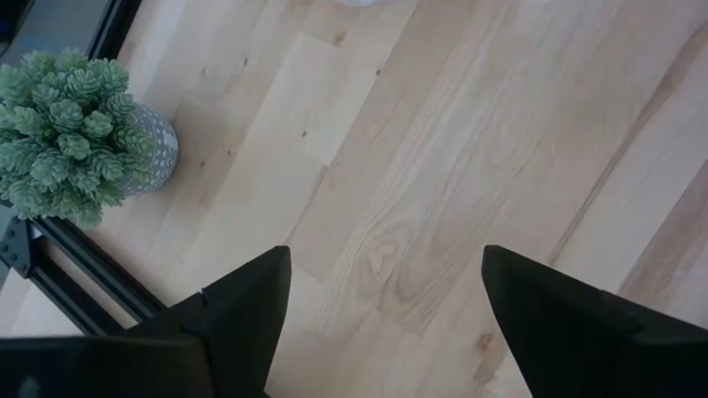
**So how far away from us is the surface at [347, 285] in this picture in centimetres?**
30.9 centimeters

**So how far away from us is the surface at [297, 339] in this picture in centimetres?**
32.2 centimeters

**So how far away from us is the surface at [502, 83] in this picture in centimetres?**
27.6 centimeters

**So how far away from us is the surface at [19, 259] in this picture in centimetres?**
42.1 centimeters

